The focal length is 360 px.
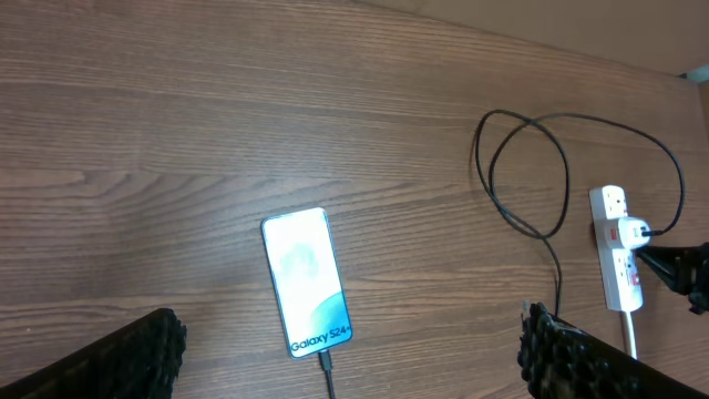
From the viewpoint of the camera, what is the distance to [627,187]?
66.5cm

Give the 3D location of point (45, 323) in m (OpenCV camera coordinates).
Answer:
(-0.281, 0.112, 0.324)

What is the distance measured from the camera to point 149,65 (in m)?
0.39

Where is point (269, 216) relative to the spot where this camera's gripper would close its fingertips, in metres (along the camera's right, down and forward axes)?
(-0.097, -0.015, 0.318)

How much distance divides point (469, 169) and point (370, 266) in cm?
21.3

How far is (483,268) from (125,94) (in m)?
0.49

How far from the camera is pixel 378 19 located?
1.677 feet

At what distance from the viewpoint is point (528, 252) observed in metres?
0.55

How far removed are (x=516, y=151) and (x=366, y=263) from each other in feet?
1.03

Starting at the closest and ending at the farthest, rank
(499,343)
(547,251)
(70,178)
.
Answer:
(70,178)
(499,343)
(547,251)

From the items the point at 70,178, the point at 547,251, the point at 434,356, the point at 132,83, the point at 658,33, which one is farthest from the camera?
the point at 658,33

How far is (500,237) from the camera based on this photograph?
0.53 m

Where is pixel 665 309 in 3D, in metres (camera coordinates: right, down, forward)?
(0.569, 0.201, 0.655)

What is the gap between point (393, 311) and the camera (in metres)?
0.45

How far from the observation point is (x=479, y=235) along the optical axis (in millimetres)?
521

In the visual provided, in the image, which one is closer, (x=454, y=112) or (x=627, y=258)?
(x=454, y=112)

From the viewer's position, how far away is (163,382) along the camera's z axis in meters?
0.09

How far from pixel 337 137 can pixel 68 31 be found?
0.30 meters

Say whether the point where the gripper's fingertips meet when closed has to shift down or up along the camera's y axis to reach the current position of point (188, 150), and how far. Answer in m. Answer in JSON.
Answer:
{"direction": "up", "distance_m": 0.088}

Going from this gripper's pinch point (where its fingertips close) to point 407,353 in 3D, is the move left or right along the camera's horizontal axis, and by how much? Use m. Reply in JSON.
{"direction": "right", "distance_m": 0.066}

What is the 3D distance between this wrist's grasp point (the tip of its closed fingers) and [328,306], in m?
0.33

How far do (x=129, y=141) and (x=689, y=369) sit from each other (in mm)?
967

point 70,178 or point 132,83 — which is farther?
point 132,83

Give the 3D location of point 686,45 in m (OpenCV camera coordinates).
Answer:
(0.625, -0.291, 0.675)

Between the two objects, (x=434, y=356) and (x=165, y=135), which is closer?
(x=165, y=135)

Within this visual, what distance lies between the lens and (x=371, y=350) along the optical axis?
43.5 cm

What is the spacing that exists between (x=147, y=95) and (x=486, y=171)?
1.496 ft
